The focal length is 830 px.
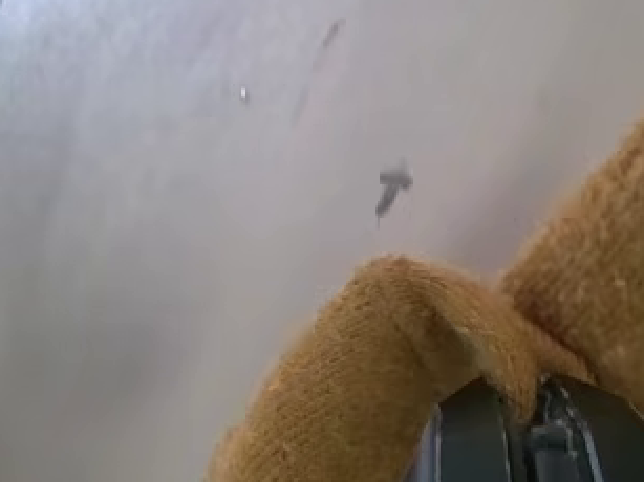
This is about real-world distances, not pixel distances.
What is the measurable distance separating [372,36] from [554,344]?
0.086m

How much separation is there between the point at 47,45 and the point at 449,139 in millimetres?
178

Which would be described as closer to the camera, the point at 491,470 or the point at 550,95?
the point at 491,470

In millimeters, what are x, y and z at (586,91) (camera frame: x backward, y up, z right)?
(-121, 22, 39)

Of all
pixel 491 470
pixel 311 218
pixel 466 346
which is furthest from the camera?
pixel 311 218

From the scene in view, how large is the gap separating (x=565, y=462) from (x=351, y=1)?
117 millimetres

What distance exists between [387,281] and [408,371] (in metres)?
0.012

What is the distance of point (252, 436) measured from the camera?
11.2 cm

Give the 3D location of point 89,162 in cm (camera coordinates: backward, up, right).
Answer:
(-23.7, 2.1, -6.2)

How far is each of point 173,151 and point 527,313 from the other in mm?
125

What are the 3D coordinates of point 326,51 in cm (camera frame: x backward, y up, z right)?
(-17.1, 3.8, 0.1)

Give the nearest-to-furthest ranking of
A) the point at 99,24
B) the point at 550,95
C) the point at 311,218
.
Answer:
the point at 550,95 < the point at 311,218 < the point at 99,24

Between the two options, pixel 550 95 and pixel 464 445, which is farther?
pixel 550 95

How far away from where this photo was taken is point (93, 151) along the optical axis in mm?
236

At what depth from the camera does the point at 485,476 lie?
7.0 centimetres

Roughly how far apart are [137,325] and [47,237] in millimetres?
60

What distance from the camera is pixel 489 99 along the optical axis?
0.135 m

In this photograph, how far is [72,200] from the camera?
23.9cm

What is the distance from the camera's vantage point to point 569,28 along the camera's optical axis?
12.6 centimetres

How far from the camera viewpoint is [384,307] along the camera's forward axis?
0.345 feet

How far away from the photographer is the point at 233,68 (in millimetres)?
194

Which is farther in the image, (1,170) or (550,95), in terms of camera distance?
(1,170)

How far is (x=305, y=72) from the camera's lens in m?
0.174
